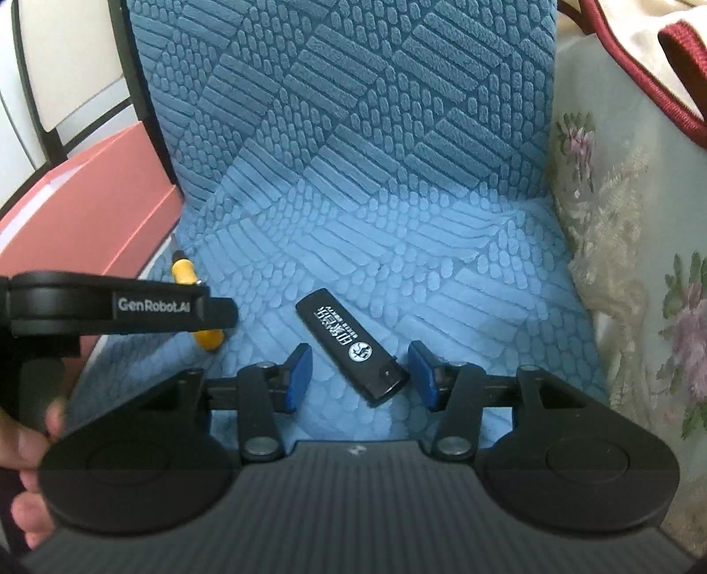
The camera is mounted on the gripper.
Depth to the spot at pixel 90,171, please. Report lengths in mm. About 200 mm.
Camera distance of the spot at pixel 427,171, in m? Looks like 0.262 m.
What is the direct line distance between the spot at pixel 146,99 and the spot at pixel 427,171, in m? Looks like 0.291 m.
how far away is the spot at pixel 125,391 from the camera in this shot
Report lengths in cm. It's roughly 17.5 cm from the lens.
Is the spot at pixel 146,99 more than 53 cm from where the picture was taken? no
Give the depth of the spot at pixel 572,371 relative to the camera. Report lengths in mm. Roughly 151 mm.
